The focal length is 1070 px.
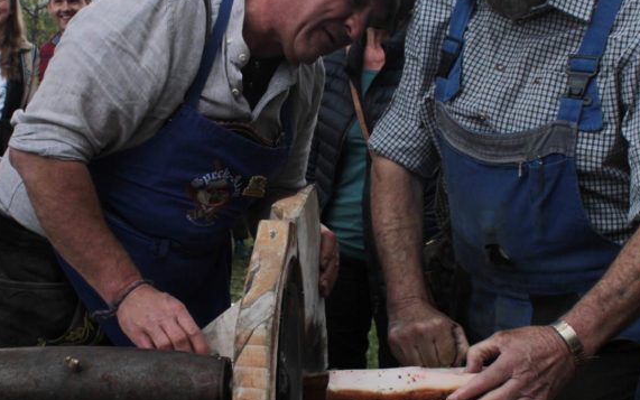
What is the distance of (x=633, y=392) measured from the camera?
2136 mm

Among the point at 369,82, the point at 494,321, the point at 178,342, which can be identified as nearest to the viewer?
the point at 178,342

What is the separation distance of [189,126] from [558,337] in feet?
2.77

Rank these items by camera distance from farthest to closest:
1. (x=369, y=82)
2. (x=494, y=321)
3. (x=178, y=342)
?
(x=369, y=82)
(x=494, y=321)
(x=178, y=342)

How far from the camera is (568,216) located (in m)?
2.07

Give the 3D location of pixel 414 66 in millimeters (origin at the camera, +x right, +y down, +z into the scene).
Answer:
(207, -295, 2365)

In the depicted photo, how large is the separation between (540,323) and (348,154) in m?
1.67

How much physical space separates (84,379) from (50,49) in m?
3.57

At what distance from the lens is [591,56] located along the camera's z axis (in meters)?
2.04

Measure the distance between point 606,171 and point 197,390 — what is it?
913 mm

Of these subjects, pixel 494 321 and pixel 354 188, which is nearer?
pixel 494 321

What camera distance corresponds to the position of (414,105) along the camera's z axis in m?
2.38

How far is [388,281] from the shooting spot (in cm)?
235

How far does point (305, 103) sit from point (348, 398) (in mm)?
906

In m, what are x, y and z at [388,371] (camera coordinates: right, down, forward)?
(0.12, 0.30, 1.90)

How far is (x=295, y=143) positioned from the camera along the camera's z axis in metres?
2.57

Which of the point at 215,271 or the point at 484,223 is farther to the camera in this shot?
the point at 215,271

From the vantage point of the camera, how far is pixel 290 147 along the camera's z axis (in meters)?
2.48

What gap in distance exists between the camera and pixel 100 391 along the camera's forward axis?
64.7 inches

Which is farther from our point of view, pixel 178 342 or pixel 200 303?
pixel 200 303

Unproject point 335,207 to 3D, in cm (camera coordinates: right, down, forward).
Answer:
(5, 3, 376)

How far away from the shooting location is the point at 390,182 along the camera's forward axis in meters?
2.42

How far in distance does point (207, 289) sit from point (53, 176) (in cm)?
64
